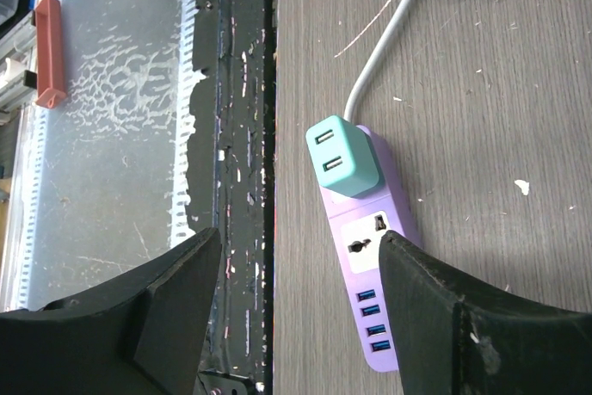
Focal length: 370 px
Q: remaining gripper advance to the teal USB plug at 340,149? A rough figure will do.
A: 7 centimetres.
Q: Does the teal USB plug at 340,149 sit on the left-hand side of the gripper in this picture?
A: No.
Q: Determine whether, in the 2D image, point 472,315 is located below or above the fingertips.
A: Below.
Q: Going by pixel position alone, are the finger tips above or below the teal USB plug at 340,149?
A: Below.
